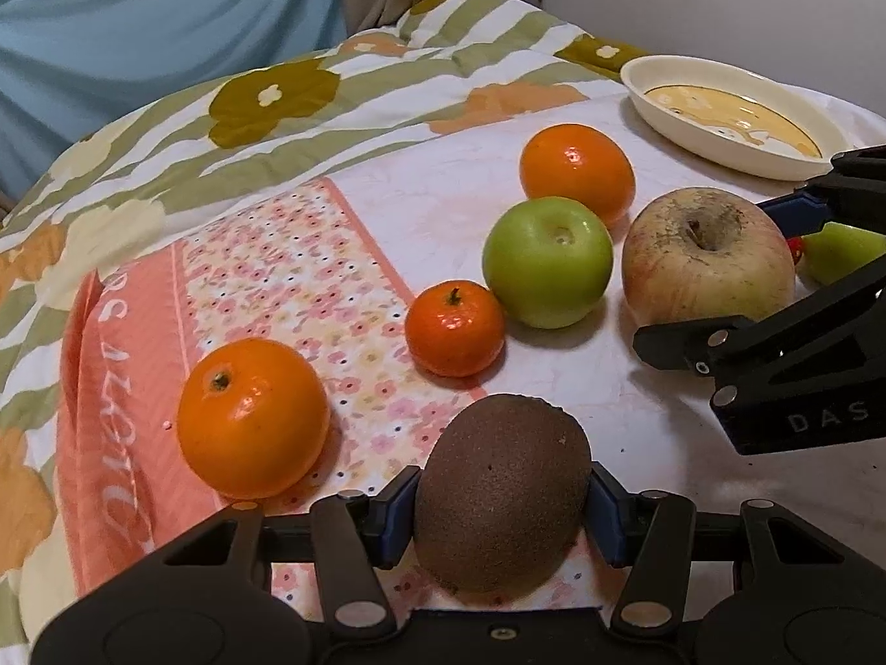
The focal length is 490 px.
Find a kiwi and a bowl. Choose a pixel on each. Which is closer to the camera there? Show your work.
Kiwi: pixel (501, 499), depth ≈ 12.3 cm
Bowl: pixel (719, 136), depth ≈ 26.5 cm
Depths: 12.3 < 26.5
Closer to the camera: kiwi
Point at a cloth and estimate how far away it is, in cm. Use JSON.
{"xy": [674, 435], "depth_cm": 18.0}
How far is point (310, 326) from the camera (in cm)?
21.3
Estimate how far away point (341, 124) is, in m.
0.689
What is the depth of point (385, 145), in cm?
63.5
